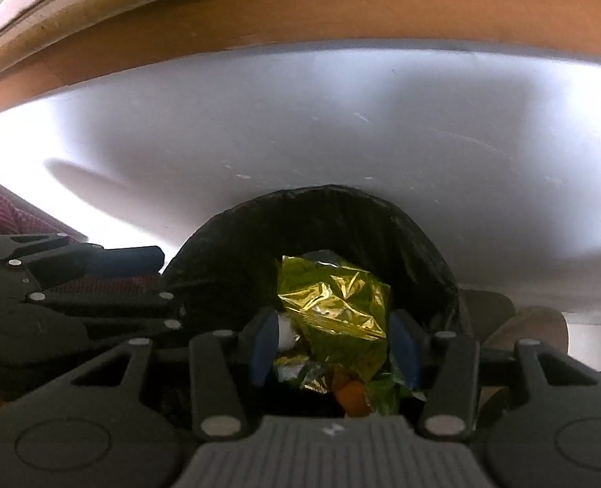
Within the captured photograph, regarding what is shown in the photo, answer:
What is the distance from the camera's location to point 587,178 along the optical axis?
0.195m

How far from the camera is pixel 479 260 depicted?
35.9cm

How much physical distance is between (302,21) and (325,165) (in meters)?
0.142

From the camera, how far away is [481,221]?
11.26 inches

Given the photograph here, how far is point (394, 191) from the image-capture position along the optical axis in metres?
0.277

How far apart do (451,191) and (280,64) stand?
0.151 meters

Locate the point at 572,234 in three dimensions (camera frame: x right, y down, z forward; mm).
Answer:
(228, -5, 265)

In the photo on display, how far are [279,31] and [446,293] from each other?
0.610 ft

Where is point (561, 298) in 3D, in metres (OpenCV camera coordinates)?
(0.327, 0.074, 0.402)

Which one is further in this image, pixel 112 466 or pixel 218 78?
pixel 218 78

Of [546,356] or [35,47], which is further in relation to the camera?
[35,47]

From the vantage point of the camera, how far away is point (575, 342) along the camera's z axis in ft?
1.530

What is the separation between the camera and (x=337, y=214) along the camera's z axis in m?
0.305

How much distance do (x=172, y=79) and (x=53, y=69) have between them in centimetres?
8.0

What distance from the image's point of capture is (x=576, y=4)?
81 millimetres

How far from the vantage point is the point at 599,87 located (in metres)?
0.129

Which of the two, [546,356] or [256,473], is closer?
[256,473]

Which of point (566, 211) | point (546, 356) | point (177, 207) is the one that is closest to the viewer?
point (546, 356)

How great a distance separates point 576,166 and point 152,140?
309mm

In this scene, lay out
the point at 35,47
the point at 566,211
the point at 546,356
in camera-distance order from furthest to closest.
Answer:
the point at 566,211, the point at 35,47, the point at 546,356

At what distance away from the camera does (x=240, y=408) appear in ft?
0.215

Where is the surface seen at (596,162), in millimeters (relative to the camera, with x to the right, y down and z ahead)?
(179, -48, 179)

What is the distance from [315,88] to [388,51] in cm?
5.0
